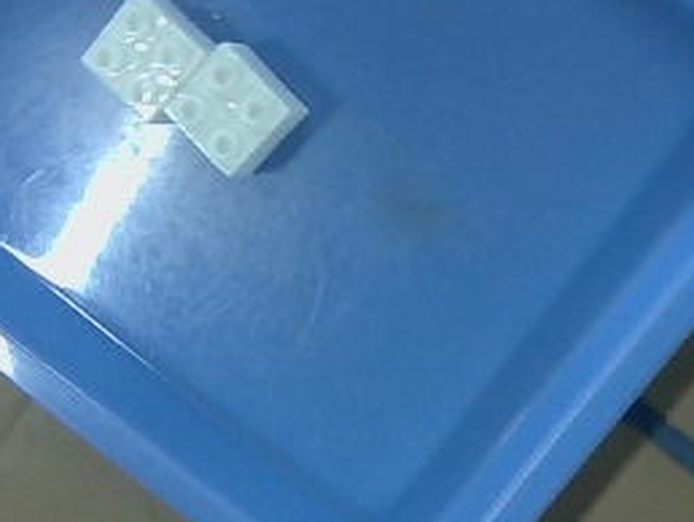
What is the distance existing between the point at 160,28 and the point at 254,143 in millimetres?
49

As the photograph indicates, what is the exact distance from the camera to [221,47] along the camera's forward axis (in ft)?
1.402

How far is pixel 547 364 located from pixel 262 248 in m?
0.109

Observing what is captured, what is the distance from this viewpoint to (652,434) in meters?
0.415

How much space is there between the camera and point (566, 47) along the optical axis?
1.345ft

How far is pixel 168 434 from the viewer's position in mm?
450

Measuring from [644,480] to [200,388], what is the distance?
0.537ft

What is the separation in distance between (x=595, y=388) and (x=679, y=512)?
0.206ft

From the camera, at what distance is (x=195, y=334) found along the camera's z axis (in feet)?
1.519

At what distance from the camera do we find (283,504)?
0.447 m

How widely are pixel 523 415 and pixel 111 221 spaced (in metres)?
0.163

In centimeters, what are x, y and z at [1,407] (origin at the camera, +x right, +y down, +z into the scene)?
(-12.7, 5.6, 49.1)

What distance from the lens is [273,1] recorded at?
44.0cm

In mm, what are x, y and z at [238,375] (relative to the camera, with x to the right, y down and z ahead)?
(-39, 41, 459)

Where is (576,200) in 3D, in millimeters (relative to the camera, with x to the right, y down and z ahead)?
(77, -21, 414)

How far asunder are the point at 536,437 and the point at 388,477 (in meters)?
0.064

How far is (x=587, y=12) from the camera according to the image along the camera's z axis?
1.333 ft

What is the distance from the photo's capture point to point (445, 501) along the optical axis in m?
0.440
